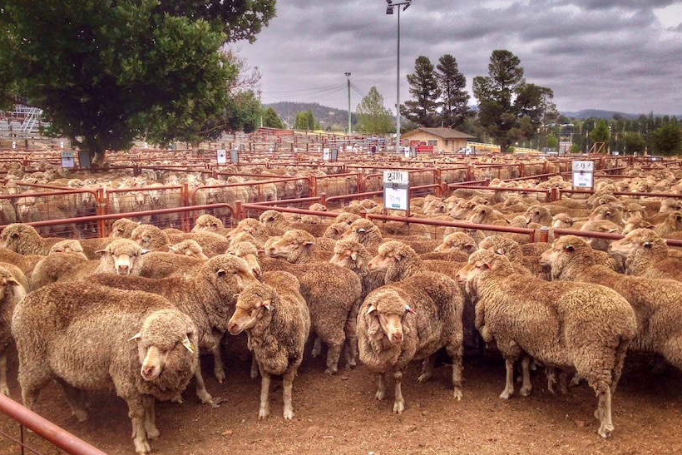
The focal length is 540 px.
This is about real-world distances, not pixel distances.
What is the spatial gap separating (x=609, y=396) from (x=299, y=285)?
2852 mm

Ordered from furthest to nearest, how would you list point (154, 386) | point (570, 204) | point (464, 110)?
1. point (464, 110)
2. point (570, 204)
3. point (154, 386)

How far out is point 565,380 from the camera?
4869 mm

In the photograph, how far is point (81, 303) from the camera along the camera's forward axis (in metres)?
4.22

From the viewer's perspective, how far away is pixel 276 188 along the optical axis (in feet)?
51.4

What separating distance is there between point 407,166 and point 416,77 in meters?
57.9

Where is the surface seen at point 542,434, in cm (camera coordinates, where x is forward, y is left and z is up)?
(422, -157, -161)

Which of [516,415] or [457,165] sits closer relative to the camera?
[516,415]

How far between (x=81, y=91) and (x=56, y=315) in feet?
51.7

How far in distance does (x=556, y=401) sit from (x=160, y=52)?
52.7ft

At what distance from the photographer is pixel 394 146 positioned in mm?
57760

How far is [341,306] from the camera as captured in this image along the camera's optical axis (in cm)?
539

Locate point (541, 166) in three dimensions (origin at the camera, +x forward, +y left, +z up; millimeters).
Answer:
(24344, -9037, 2746)

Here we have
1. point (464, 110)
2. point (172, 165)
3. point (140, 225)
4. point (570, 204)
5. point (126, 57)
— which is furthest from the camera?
point (464, 110)

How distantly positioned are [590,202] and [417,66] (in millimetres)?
68128

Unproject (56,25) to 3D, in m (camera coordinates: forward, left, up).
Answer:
(16.36, 8.77, 6.22)

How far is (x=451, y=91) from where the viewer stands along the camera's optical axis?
7680 cm

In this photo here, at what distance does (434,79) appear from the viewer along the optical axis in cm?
7582

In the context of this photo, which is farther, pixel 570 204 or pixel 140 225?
pixel 570 204

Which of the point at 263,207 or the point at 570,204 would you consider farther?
the point at 570,204

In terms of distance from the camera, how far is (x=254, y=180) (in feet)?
59.0

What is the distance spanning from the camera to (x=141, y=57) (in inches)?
673

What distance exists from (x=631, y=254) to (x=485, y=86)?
2497 inches
